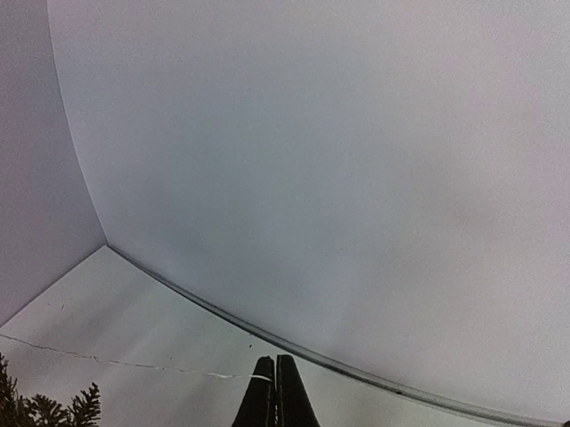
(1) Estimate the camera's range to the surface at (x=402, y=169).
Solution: Roughly 26.6 centimetres from the viewpoint.
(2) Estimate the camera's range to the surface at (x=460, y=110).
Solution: Roughly 21.2 centimetres from the viewpoint.
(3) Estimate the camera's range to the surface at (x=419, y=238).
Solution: Roughly 29.2 centimetres from the viewpoint.
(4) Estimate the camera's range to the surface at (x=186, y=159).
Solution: Roughly 40.9 centimetres from the viewpoint.
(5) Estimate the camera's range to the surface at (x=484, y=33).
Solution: Roughly 16.9 centimetres from the viewpoint.
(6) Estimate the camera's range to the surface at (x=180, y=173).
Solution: Roughly 43.1 centimetres from the viewpoint.
